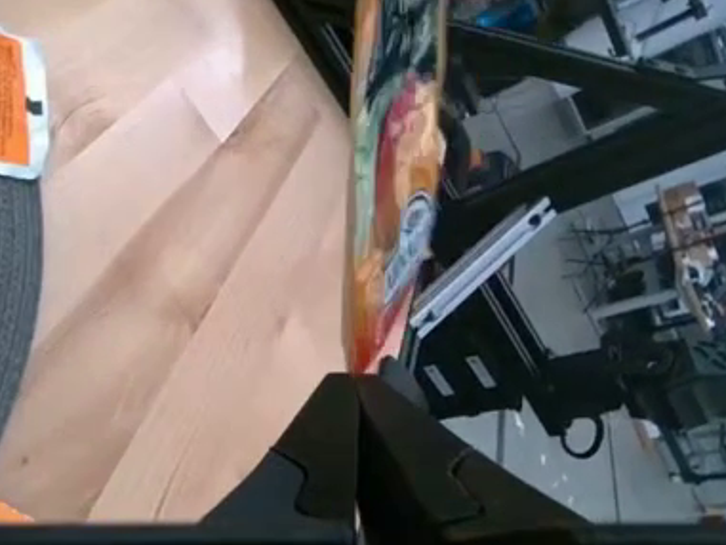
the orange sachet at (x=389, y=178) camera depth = 0.11 m
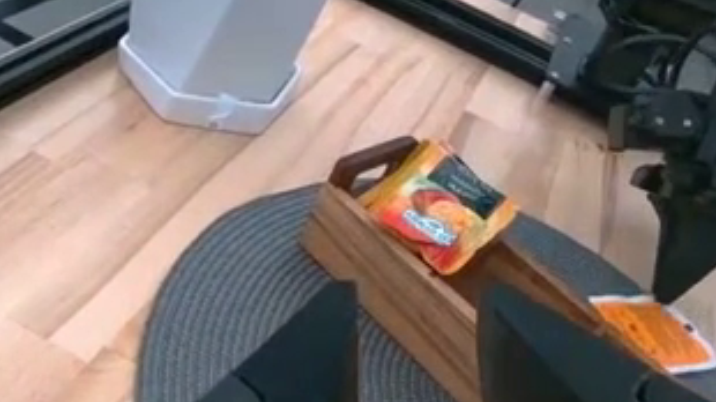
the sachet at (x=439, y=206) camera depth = 0.42 m
